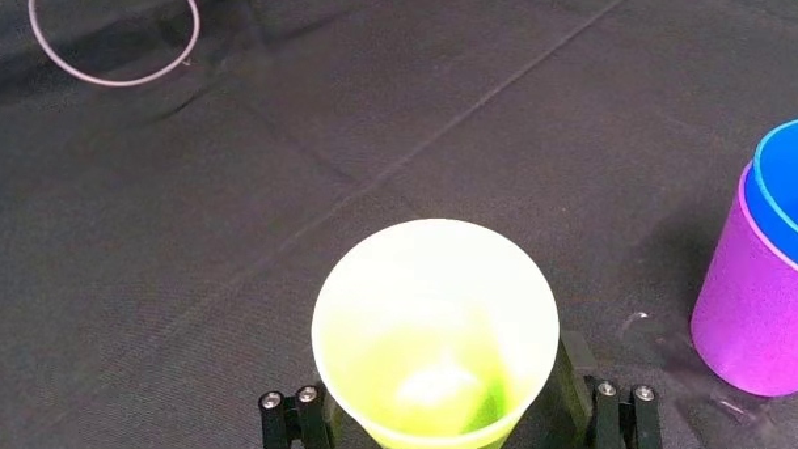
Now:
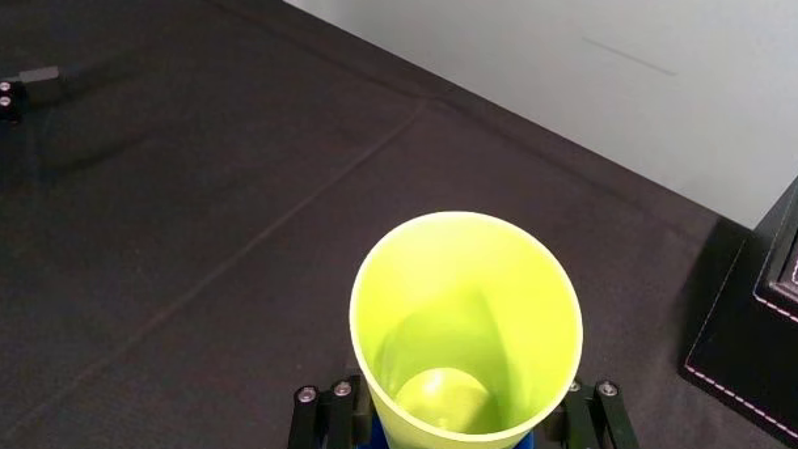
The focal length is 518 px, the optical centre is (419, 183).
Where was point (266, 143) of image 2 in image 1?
[478, 13]
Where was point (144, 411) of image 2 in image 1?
hidden
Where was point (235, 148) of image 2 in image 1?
[446, 18]
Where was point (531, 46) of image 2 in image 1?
out of view
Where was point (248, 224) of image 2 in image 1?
[477, 82]
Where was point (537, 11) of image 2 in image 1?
out of view
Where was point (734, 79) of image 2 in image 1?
out of view
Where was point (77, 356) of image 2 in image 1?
[330, 189]
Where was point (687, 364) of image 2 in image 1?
out of view
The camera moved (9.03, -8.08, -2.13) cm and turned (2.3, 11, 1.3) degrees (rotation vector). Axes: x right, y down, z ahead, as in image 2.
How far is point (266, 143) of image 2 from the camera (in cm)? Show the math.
Same point in image 1: (478, 13)
Lens distortion: small
With the camera's turn undone = (478, 13) rotated by (-2.3, -11, -1.3) degrees = (375, 36)
Parallax in x = 375 - 266 = 109 px
Pixels from centre = 375 - 419 = -44 px
Depth = (focal length * move right - pixels from centre * move ahead) / parallax = (518 * 9.03 - (-44) * (-2.13)) / 109 = (4677.54 - 93.72) / 109 = 4583.82 / 109 = 42.1 cm
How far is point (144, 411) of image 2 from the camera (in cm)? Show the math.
Same point in image 1: hidden, so can't triangulate
Depth by eye ~ 26.7 cm
